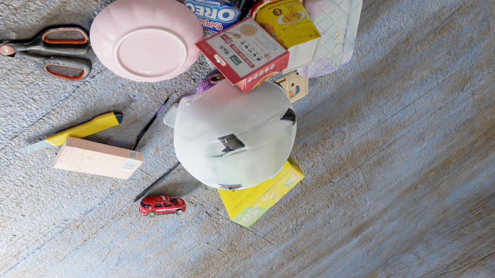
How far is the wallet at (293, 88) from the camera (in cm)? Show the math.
Endpoints: (285, 92), (308, 78)
Actual size: about 6.4 cm
Size in pixels = sqrt((308 - 285)^2 + (92 - 78)^2) = 27 px
Focal length: about 350 px
Depth = focal length * actual size / size in pixels = 350 * 6.4 / 27 = 83.0 cm
